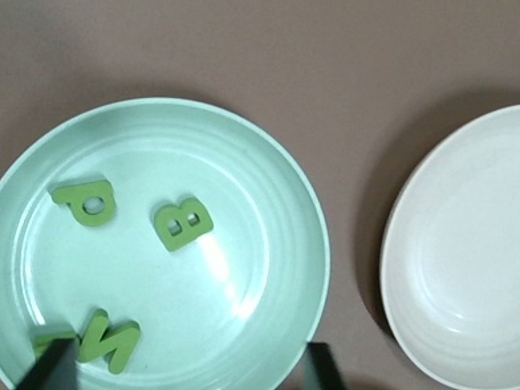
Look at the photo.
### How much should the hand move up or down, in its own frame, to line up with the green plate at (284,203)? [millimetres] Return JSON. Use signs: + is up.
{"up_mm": 38}

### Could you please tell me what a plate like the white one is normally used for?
It is normally used for serving or holding food.

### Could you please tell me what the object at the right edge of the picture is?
It is a white plate, partly cut off by the edge of the picture.

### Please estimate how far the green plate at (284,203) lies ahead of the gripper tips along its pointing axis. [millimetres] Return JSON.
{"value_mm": 140}

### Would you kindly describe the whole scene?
A pale green plate and a white plate rest on a plain brownish surface. Several green letter-shaped pieces lie on the pale green plate, while the visible part of the white plate is empty. Dark gripper tips show at the bottom edge of the picture.

